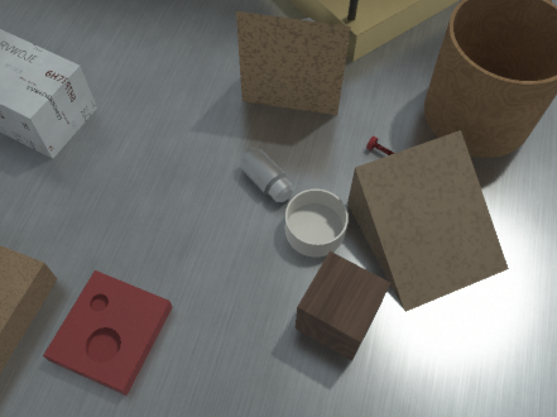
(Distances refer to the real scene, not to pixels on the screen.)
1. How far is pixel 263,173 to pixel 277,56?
about 9.4 centimeters
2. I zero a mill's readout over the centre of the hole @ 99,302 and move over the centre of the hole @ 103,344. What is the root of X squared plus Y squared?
about 3.0 centimeters
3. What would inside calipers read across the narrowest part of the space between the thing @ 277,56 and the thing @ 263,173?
about 5.6 centimeters
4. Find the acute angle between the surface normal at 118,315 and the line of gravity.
about 0 degrees
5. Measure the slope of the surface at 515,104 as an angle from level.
about 89 degrees
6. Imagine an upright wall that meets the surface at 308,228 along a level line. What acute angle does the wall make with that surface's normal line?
about 0 degrees
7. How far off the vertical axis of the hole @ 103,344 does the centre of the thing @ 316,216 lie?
about 17.4 centimeters
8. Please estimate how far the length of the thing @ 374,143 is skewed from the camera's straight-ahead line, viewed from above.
about 56 degrees
